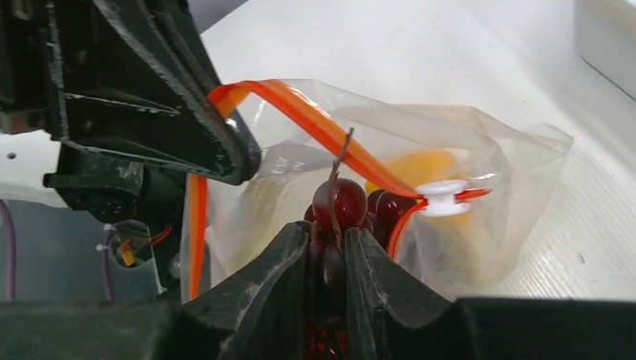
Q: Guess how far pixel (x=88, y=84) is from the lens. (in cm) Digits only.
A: 17.6
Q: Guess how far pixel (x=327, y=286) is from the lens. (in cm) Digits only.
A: 12.6
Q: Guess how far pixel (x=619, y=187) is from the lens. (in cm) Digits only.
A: 32.3
